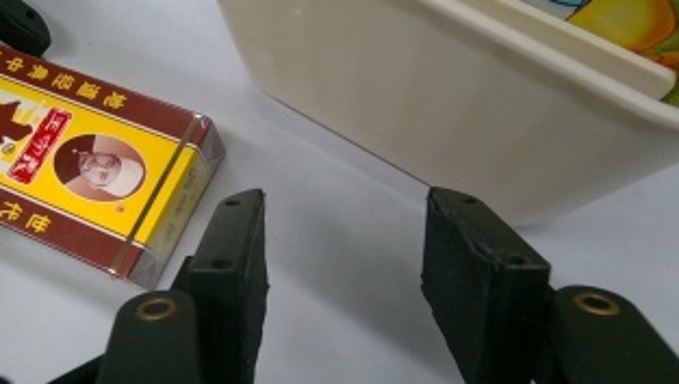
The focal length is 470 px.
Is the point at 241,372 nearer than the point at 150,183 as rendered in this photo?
Yes

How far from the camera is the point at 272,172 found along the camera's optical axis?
0.175m

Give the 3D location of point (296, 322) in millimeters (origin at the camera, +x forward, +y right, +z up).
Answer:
(156, -15, -43)

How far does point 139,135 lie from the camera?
0.153 m

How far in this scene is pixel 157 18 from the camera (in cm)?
19.9

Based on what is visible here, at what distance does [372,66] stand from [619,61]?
0.060 m

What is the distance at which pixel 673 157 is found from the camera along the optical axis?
0.092m

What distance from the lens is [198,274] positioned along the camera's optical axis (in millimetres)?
72

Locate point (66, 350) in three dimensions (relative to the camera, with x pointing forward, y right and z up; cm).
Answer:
(15.1, -9.2, -5.3)

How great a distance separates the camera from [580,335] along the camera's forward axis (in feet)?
0.209

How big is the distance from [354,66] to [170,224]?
7.9 centimetres

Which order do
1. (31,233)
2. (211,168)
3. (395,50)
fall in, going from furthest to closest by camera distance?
(211,168)
(31,233)
(395,50)

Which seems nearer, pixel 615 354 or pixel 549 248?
pixel 615 354

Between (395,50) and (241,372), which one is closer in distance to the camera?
(241,372)

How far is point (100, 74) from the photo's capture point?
0.620 feet

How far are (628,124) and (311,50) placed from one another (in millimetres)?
78

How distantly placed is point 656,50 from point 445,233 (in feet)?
0.232

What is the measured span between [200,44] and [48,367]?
0.135 m

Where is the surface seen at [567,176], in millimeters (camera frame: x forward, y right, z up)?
(115, 53, 4)

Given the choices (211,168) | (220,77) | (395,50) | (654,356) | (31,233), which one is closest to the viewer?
(654,356)

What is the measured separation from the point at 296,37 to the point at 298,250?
0.238 ft

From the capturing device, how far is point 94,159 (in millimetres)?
149

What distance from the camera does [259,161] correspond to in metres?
0.176
